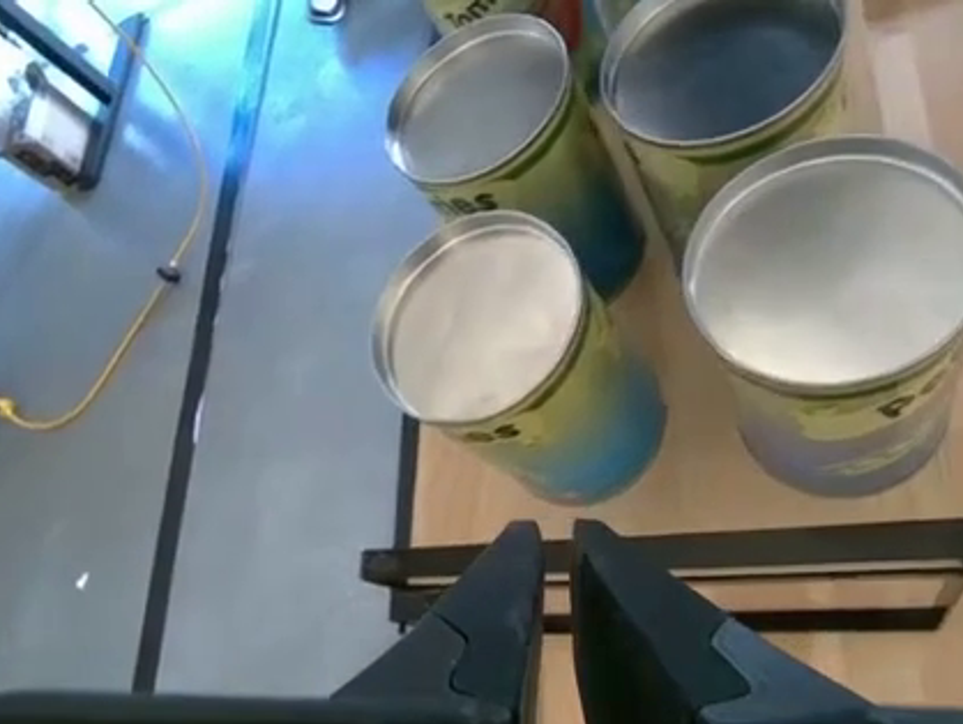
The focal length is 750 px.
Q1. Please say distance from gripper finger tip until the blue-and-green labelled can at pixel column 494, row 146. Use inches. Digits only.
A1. 7

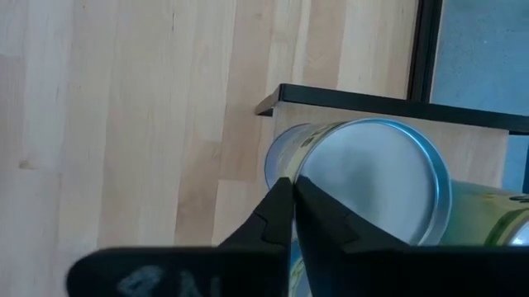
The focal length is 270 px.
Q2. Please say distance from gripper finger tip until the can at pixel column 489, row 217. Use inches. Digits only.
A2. 4

